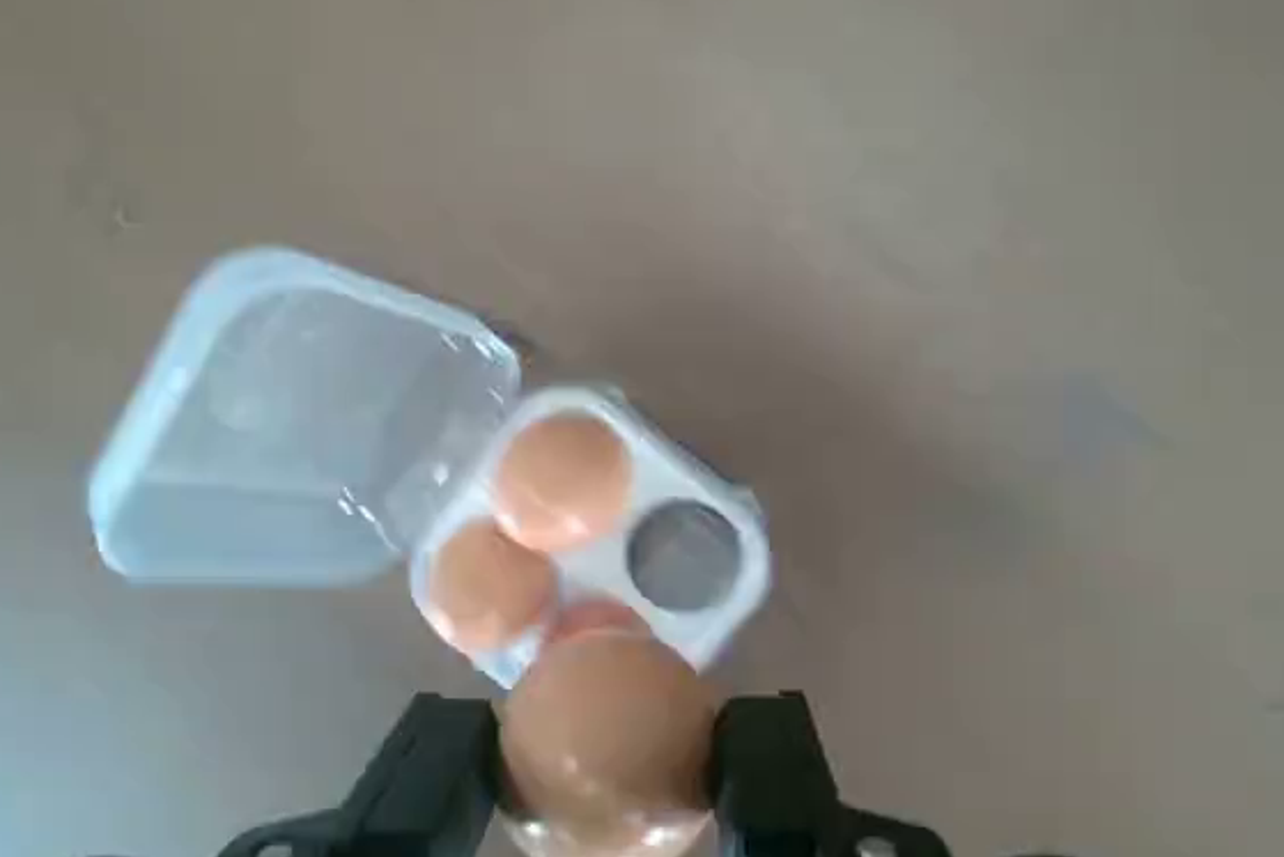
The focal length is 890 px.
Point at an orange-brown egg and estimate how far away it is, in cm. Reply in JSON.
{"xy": [492, 589], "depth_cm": 28.9}
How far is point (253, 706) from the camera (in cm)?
37.1
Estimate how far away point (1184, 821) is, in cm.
32.1
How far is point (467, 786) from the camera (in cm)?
11.7
